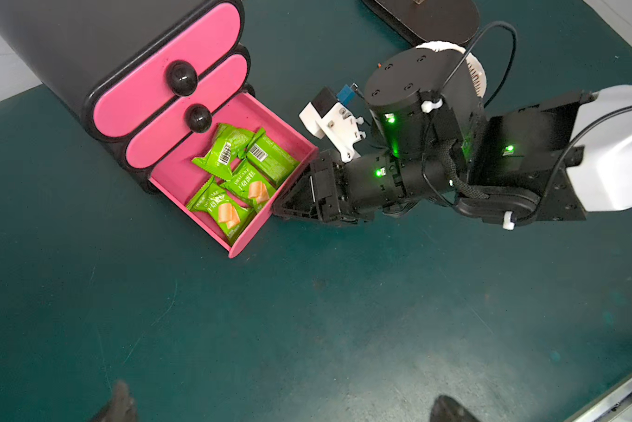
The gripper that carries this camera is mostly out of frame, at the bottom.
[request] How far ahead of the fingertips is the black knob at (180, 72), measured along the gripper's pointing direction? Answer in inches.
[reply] 10.2 in
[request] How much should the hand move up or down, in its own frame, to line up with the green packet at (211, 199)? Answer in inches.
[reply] down: 1.9 in
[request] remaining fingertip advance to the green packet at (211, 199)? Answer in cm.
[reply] 30.9 cm
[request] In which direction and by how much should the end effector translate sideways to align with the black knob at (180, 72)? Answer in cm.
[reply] left: 9.8 cm
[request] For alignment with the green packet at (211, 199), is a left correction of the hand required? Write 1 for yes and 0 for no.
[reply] 1
